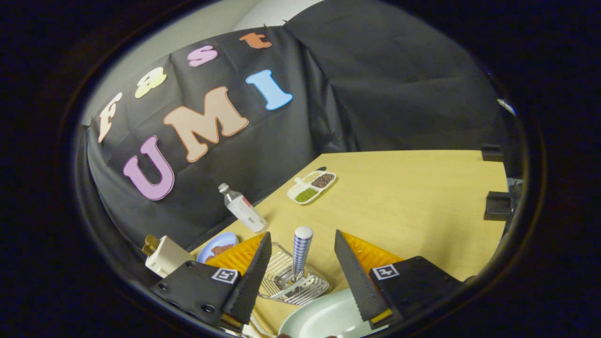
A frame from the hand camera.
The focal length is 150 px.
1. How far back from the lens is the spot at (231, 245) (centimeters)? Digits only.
40.1
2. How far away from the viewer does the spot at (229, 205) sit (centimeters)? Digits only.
38.3
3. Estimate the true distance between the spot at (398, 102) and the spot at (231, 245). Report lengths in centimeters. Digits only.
99.5
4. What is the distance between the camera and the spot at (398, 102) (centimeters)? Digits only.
57.9
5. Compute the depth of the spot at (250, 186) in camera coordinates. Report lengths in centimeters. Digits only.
76.0
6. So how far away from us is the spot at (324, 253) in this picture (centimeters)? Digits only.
25.8
